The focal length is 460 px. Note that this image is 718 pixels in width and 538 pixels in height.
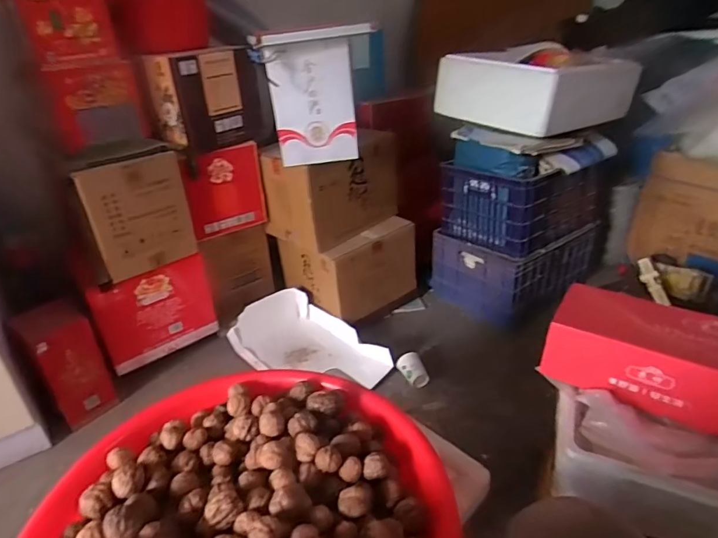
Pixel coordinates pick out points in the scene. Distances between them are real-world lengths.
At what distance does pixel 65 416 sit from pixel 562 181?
144.0 centimetres

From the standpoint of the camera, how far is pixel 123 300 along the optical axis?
4.109 ft

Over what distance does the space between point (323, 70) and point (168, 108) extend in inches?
17.01

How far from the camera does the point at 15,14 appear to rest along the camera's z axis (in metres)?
1.055

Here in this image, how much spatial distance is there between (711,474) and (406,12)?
193.5cm

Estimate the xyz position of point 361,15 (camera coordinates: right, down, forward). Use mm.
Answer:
(9, -1069, 1956)

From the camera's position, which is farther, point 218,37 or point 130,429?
point 218,37

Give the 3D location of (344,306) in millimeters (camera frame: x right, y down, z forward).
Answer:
(-46, 116, 1434)

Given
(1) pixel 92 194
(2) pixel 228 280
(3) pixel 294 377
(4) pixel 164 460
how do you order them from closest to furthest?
(4) pixel 164 460
(3) pixel 294 377
(1) pixel 92 194
(2) pixel 228 280

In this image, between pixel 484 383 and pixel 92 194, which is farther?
pixel 484 383

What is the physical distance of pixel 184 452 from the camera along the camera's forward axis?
1.932ft

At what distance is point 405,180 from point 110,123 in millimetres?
938

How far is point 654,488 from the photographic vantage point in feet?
1.882

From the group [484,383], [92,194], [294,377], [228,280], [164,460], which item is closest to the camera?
[164,460]

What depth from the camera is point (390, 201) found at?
1587mm

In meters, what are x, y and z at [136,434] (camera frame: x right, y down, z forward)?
(-0.306, 0.228, 0.634)

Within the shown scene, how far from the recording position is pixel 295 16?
1955 mm

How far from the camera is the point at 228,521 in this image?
48.6 centimetres

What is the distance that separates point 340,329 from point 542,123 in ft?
2.609

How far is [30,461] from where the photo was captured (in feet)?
3.709

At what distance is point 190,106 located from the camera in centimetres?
122.4

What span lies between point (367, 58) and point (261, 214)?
83.0 centimetres
